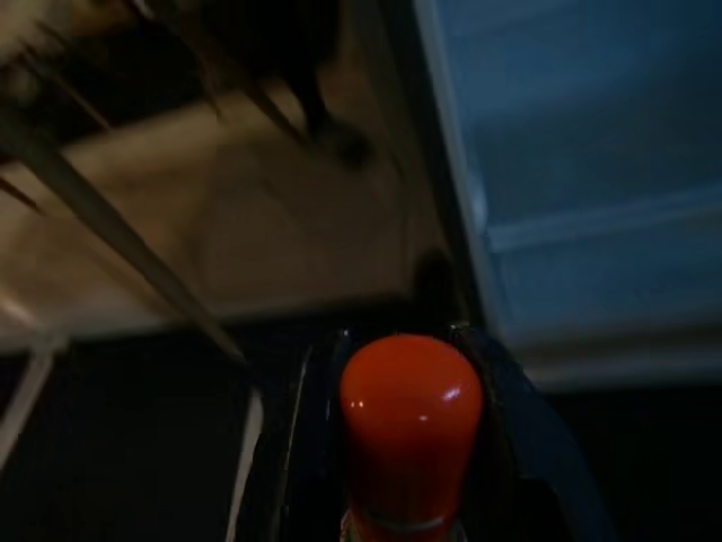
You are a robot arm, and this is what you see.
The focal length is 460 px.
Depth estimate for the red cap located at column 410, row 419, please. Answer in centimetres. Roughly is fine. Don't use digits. Seven centimetres
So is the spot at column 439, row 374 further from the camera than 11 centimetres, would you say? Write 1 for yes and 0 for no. 0
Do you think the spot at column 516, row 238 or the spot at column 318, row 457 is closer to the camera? The spot at column 318, row 457
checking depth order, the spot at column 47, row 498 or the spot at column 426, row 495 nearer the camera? The spot at column 426, row 495
